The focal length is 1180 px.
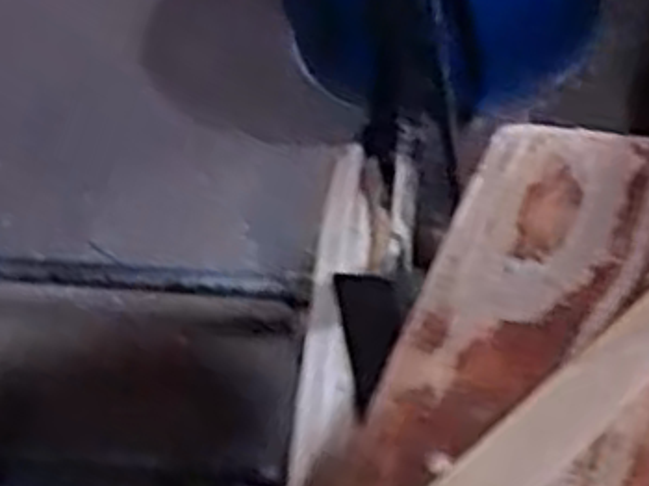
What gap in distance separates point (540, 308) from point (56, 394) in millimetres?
1080

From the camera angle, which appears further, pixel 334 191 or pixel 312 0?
pixel 312 0

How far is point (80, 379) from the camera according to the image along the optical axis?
167.3 cm

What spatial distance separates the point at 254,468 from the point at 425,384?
805 mm

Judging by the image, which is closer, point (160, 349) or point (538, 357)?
point (538, 357)

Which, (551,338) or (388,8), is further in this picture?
(388,8)

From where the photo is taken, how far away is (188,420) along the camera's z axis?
1.574 meters

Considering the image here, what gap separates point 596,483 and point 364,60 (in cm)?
129.1

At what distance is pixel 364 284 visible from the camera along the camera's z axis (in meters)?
0.692

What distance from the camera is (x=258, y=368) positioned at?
5.237ft

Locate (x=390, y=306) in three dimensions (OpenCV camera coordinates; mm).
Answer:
(38, 37, 690)

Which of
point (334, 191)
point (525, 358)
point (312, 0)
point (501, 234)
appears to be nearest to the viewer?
point (525, 358)

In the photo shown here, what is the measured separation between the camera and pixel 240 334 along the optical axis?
1.653m

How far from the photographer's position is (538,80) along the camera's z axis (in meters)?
2.041

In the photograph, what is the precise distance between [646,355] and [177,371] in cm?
105.3

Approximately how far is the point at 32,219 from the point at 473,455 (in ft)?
4.921

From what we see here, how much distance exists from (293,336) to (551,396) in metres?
0.973

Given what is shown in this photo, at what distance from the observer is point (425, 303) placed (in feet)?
2.408

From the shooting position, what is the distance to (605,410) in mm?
653

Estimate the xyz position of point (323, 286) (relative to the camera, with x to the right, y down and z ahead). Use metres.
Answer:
(-0.001, 0.040, 1.084)

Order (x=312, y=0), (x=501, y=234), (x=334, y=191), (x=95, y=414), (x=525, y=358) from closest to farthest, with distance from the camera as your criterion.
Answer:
(x=525, y=358) < (x=501, y=234) < (x=334, y=191) < (x=95, y=414) < (x=312, y=0)

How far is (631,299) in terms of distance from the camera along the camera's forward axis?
2.328 feet

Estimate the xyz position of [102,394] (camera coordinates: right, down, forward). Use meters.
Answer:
(-0.311, 0.212, 1.650)
